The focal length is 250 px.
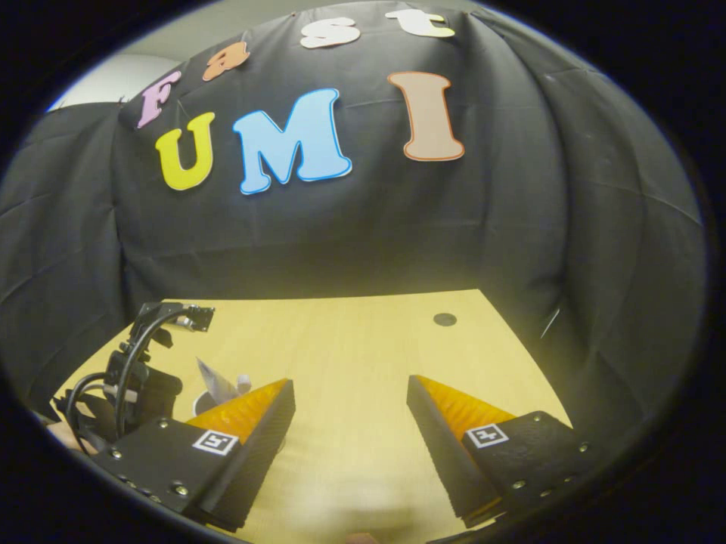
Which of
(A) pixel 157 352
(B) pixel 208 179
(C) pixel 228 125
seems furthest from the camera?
(B) pixel 208 179

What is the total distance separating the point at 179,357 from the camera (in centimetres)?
44.3

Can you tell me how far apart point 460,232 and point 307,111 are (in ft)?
1.79

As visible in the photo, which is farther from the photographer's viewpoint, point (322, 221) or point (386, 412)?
point (322, 221)

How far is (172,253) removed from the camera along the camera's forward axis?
0.76 metres

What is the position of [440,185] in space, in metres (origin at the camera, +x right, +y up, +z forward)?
(0.193, 0.242, 0.543)

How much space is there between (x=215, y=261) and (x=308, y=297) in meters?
0.38

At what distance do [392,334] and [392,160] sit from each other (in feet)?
1.52

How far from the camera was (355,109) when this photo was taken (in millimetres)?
479

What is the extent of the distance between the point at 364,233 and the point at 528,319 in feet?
1.86

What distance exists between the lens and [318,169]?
22.53 inches

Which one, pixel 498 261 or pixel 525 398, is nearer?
pixel 525 398

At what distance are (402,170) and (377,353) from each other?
477 mm

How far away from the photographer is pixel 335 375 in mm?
407

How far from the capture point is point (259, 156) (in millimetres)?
593

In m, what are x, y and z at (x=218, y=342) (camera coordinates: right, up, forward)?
(-0.366, -0.205, 0.517)

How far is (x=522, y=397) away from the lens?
0.28m

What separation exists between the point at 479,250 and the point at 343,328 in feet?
1.38

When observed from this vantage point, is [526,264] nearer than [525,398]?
No

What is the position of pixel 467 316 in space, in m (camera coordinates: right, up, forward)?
(0.256, -0.119, 0.543)

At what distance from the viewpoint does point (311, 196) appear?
612 mm

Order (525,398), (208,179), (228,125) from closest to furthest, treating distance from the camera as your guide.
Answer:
(525,398) → (228,125) → (208,179)

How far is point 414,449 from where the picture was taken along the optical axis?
0.786 feet
